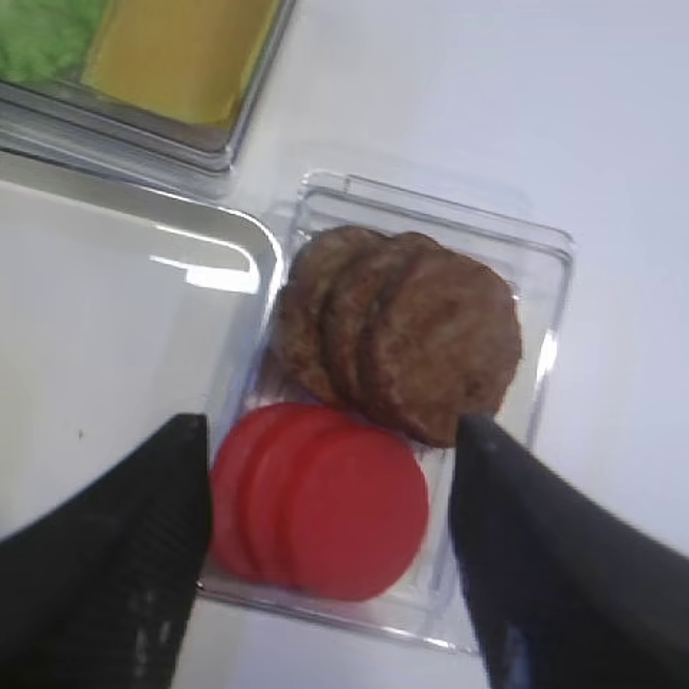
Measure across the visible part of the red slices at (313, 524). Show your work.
Actual size ≈ 8.0 cm
Edge pixels: (297, 592), (341, 412)
Apparent size = √((341 − 297)² + (592 − 412)²) = 185 px
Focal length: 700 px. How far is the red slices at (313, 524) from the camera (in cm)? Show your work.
Distance = focal length × actual size / apparent size = 700 × 8.0 / 185 = 30.3 cm
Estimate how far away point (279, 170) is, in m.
0.38
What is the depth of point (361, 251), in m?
0.32
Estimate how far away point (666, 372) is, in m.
0.38
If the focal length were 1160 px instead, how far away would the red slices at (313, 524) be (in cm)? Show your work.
Distance = focal length × actual size / apparent size = 1160 × 8.0 / 185 = 50.2 cm
